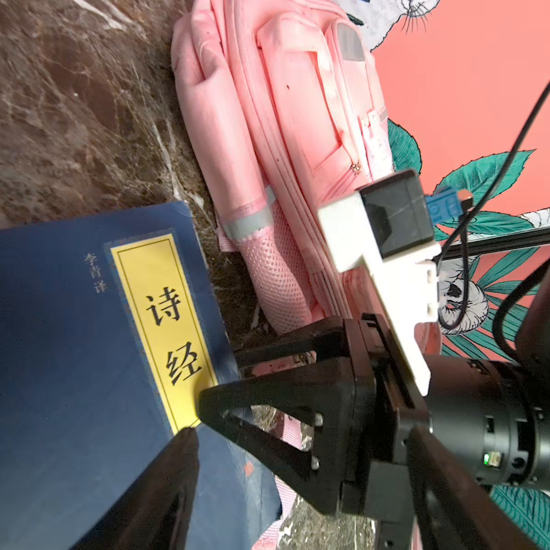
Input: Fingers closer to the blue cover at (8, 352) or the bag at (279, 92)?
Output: The blue cover
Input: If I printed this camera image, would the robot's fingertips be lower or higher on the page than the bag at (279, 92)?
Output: Lower
